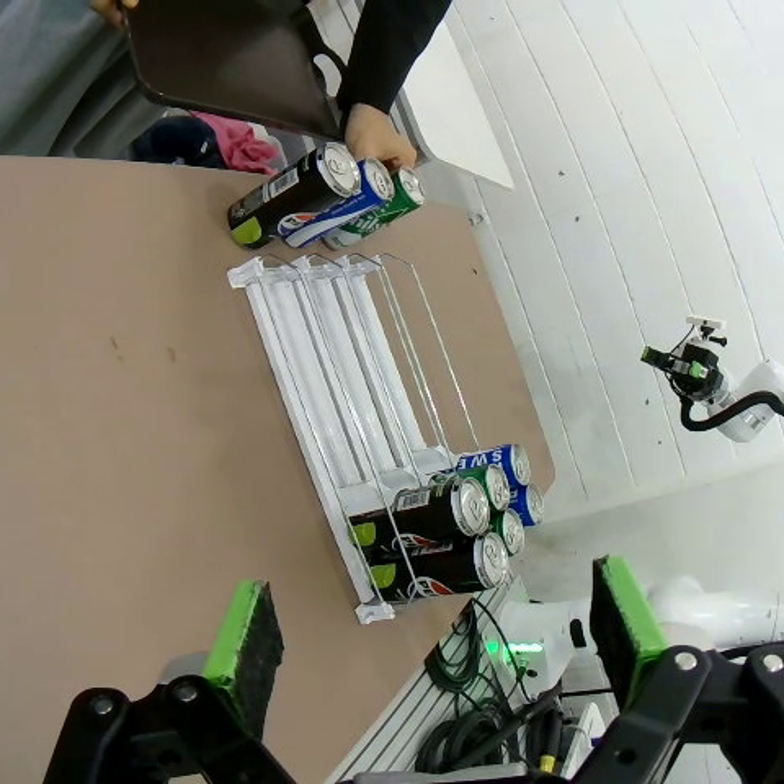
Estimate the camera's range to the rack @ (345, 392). Approximately 648 mm.
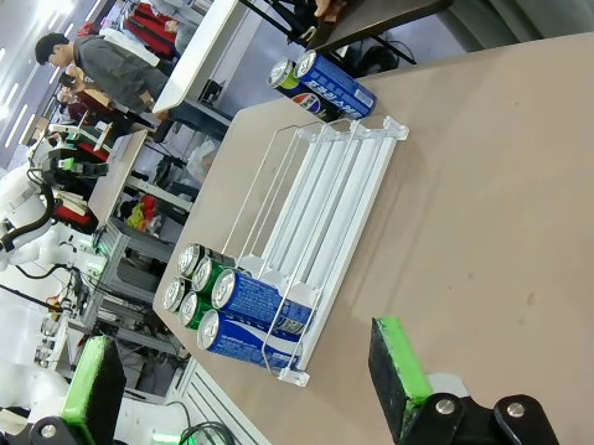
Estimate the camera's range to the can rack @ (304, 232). Approximately 699 mm.
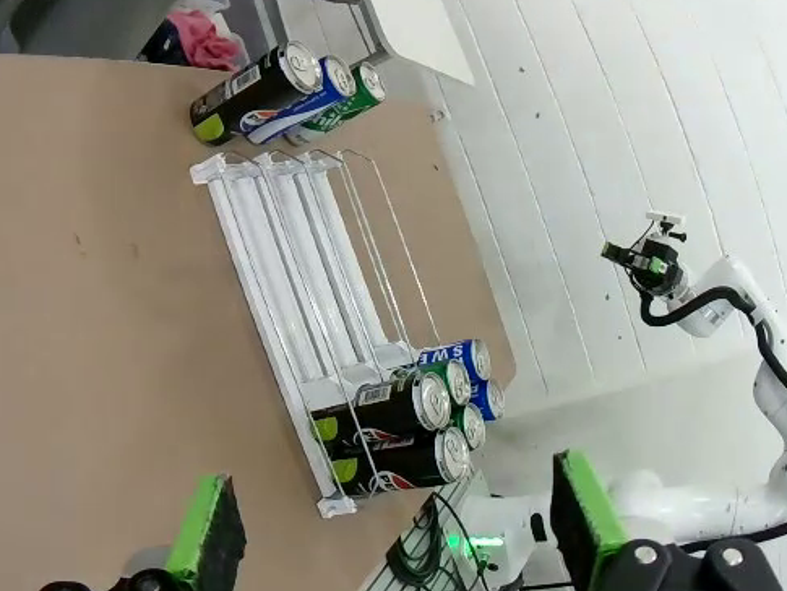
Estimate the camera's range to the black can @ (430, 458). Approximately 526 mm.
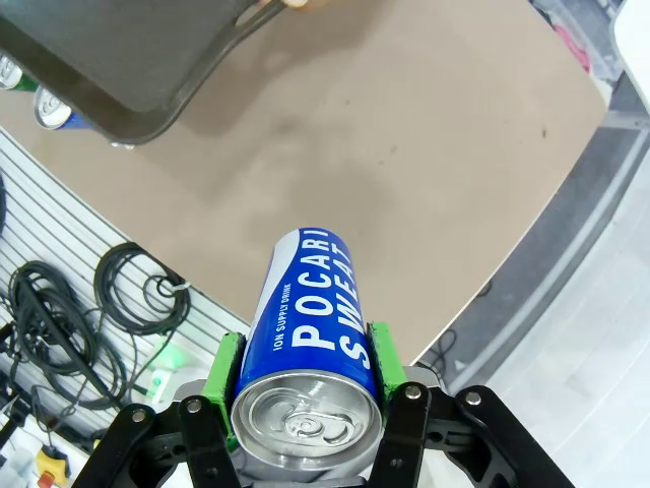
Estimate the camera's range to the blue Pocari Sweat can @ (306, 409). Approximately 109 mm.
